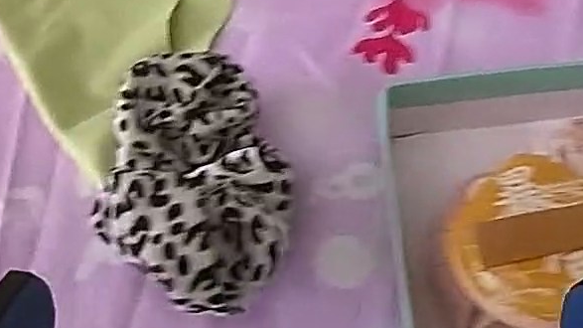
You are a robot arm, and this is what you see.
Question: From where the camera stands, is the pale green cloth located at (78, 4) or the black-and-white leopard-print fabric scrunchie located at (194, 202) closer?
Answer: the black-and-white leopard-print fabric scrunchie

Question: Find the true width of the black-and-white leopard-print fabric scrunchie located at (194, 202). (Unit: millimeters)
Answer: roughly 58 mm

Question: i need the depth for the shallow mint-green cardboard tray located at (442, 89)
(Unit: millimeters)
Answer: roughly 199 mm

